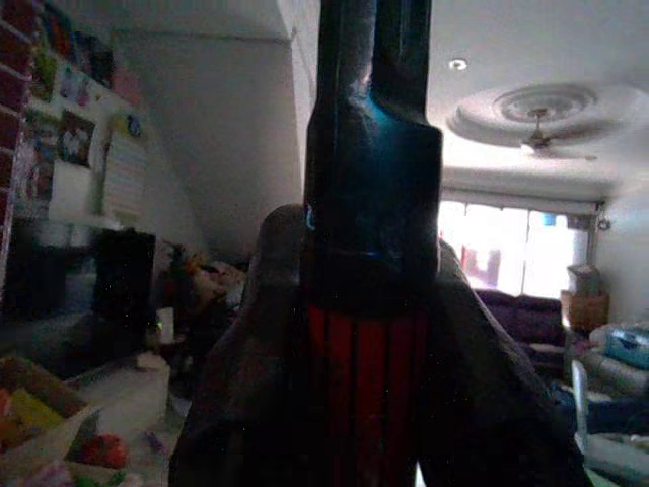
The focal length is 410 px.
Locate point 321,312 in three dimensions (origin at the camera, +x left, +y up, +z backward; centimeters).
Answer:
(0.1, -1.1, -6.4)

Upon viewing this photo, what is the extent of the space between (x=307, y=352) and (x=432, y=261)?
24mm

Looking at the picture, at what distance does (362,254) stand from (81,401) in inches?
44.17

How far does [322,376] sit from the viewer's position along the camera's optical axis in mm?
65

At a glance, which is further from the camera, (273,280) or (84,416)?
(84,416)

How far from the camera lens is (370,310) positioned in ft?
0.20

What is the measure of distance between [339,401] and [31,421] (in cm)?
112.3

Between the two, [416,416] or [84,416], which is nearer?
[416,416]

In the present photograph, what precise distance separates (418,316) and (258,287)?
1.02 inches

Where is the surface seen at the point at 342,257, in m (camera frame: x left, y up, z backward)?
(-0.002, -0.002, -0.062)

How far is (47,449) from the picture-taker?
0.85m

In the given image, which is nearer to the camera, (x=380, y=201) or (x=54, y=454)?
(x=380, y=201)

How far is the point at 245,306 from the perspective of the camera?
65 millimetres

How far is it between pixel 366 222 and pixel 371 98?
0.060 ft

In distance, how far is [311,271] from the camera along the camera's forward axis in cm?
6.4

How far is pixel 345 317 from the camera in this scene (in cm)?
6.3

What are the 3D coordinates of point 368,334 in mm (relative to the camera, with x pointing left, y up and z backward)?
(-6, -14, -63)

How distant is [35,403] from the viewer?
946 millimetres

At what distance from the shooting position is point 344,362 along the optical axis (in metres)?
0.06

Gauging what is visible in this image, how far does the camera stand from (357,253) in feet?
0.20
